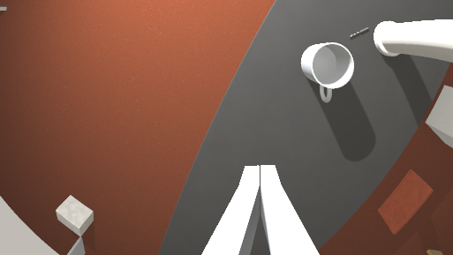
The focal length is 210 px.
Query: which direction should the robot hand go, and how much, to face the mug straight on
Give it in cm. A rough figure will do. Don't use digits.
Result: right: sixteen centimetres / up: four centimetres
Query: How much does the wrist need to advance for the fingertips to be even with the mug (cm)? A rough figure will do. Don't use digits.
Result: thirty-seven centimetres
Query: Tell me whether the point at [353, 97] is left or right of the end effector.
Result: right
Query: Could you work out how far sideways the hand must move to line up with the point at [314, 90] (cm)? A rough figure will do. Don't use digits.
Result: right: thirteen centimetres
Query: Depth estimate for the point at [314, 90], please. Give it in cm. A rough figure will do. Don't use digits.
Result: forty-seven centimetres
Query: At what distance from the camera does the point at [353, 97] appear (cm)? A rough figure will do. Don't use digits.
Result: forty-eight centimetres
